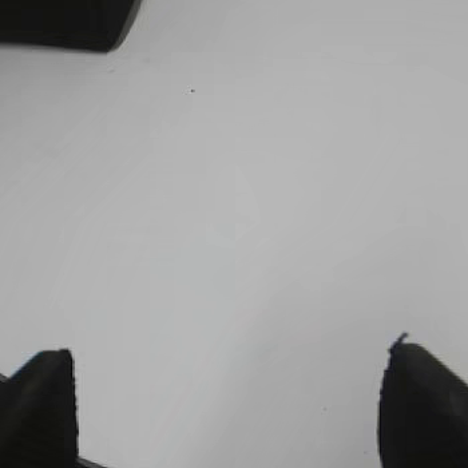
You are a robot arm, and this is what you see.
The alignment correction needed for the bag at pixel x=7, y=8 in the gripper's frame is 125 mm to the left and 49 mm up.
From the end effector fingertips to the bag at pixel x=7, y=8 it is 343 mm.
